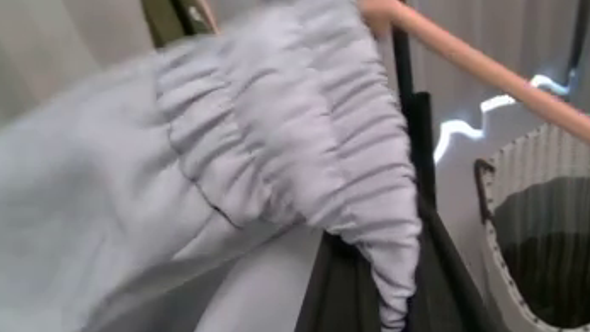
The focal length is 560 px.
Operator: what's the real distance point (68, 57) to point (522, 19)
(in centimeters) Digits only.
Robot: 133.6
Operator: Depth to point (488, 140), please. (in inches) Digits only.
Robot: 71.2
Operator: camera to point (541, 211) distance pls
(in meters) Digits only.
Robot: 1.218
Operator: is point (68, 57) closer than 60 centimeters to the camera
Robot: No.
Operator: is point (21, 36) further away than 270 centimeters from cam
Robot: No.
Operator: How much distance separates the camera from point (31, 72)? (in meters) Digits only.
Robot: 1.178
